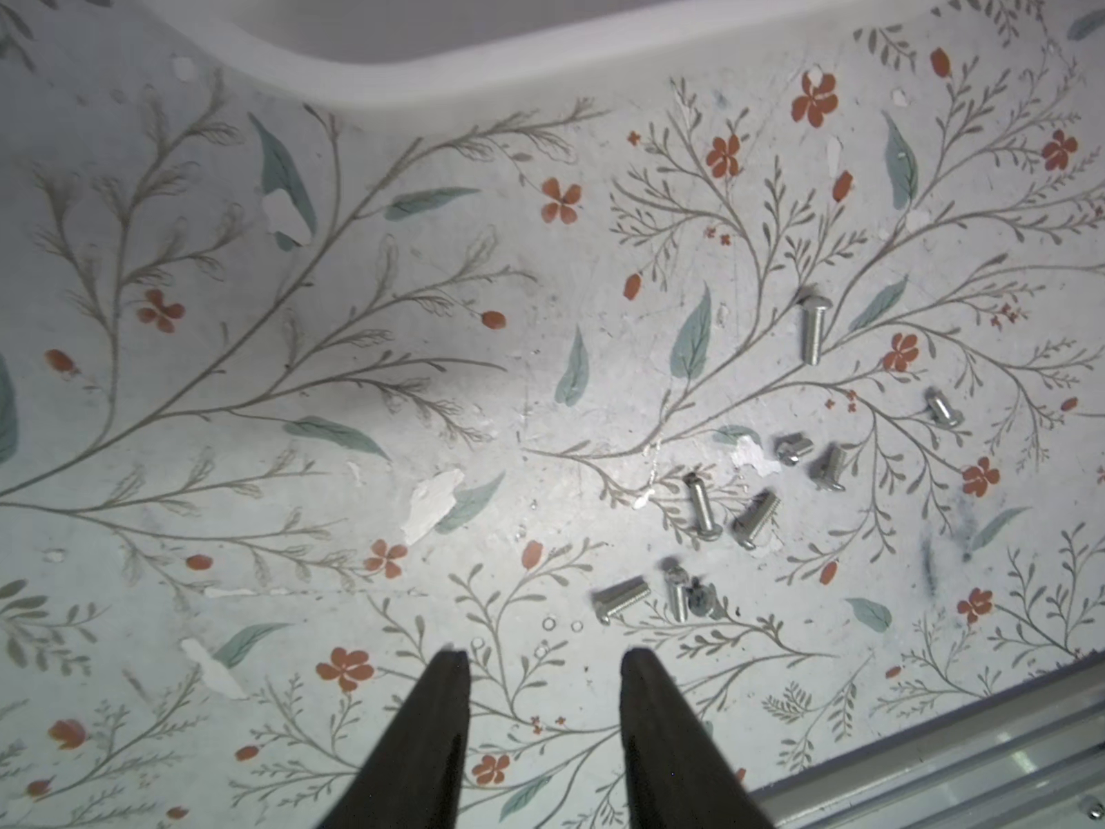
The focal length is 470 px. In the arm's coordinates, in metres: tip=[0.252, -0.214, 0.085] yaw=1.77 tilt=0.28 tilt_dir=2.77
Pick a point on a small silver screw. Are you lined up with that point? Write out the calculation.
Small silver screw: at (706, 530)
Where the gripper would land: (522, 506)
Offset right in the image ≈ 0.070 m
Offset up in the image ≈ -0.012 m
Image right, in the arm's axes = (cos(yaw), sin(yaw)) = (cos(1.77), sin(1.77)) = (-0.198, 0.980)
Image up, in the arm's axes = (-sin(yaw), cos(yaw)) = (-0.980, -0.198)
Move = offset right × image right + offset up × image up = 0.070 × (-0.198, 0.980) + (-0.012) × (-0.980, -0.198) = (-0.002, 0.071) m
New position = tip + move = (0.252, -0.214) + (-0.002, 0.071) = (0.250, -0.143) m
Length of the move = √((-0.002)² + 0.071²) = 0.071 m
Lined up (within 0.02 m)? 0.071 ≥ 0.02, so no
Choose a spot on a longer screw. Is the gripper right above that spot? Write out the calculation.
Longer screw: at (813, 303)
Where the gripper would land: (522, 506)
Offset right in the image ≈ 0.103 m
Offset up in the image ≈ 0.068 m
Image right, in the arm's axes = (cos(yaw), sin(yaw)) = (cos(1.77), sin(1.77)) = (-0.198, 0.980)
Image up, in the arm's axes = (-sin(yaw), cos(yaw)) = (-0.980, -0.198)
Move = offset right × image right + offset up × image up = 0.103 × (-0.198, 0.980) + 0.068 × (-0.980, -0.198) = (-0.087, 0.087) m
New position = tip + move = (0.252, -0.214) + (-0.087, 0.087) = (0.165, -0.127) m
Length of the move = √((-0.087)² + 0.087²) = 0.123 m
Lined up (within 0.02 m)? 0.123 ≥ 0.02, so no
